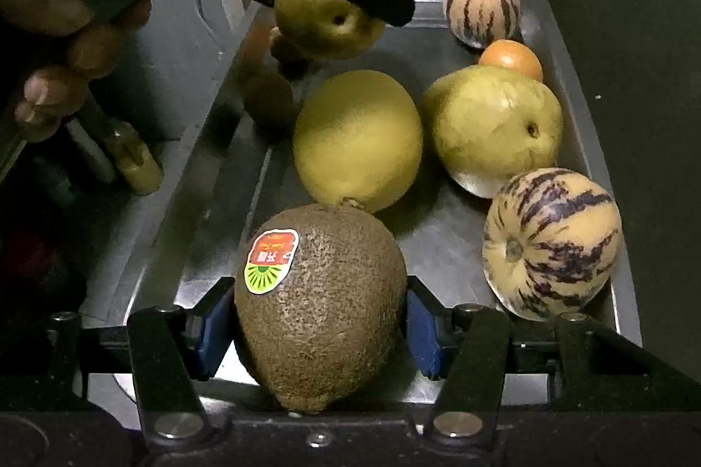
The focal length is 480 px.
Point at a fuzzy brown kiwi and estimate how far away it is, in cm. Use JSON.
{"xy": [319, 306], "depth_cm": 11.6}
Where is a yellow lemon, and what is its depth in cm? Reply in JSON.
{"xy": [357, 137], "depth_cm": 18.2}
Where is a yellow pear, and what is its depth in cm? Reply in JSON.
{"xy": [495, 122], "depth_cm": 17.2}
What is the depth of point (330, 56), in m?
0.214
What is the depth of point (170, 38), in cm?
110.9
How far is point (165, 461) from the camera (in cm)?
4.8
